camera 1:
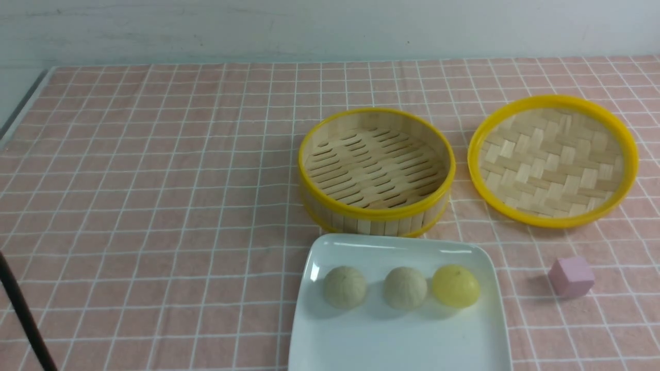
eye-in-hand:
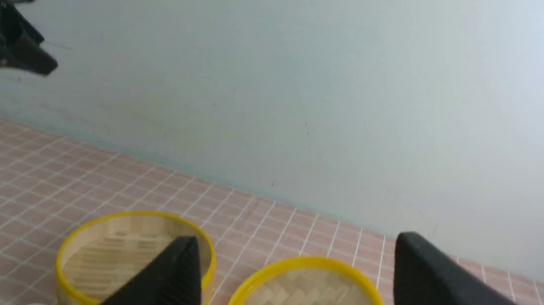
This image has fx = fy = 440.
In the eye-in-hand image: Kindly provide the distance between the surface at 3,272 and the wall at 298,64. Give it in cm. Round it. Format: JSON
{"value_cm": 59}
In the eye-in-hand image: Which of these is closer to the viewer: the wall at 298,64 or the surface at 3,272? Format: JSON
{"value": "surface at 3,272"}
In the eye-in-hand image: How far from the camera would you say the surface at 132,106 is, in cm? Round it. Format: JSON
{"value_cm": 98}
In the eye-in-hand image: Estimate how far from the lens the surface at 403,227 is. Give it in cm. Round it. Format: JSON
{"value_cm": 89}
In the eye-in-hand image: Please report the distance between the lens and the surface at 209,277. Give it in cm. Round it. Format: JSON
{"value_cm": 65}
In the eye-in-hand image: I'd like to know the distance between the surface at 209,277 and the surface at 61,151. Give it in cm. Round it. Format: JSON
{"value_cm": 60}
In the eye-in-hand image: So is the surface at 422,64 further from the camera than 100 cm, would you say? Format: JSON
{"value": false}
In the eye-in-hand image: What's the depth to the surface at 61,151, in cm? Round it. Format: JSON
{"value_cm": 105}
